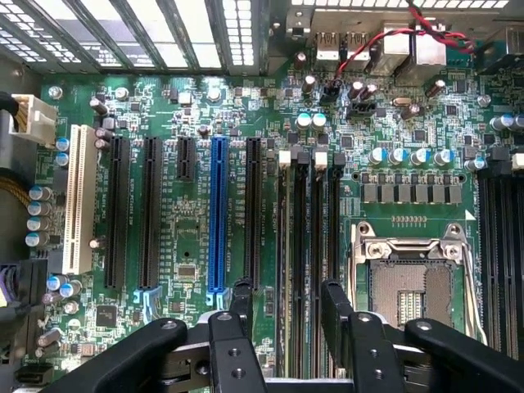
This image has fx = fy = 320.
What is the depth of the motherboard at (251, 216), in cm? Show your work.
True size ≈ 26.6 cm
Edges: (44, 217), (478, 215)
Size in the image = √((478 - 44)² + (217 - 215)²) = 434 px
Distance = focal length · true size / size in the image = 320 · 26.6 / 434 = 19.6 cm
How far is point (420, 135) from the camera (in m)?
0.200
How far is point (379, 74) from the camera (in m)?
0.201
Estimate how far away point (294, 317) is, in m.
0.190
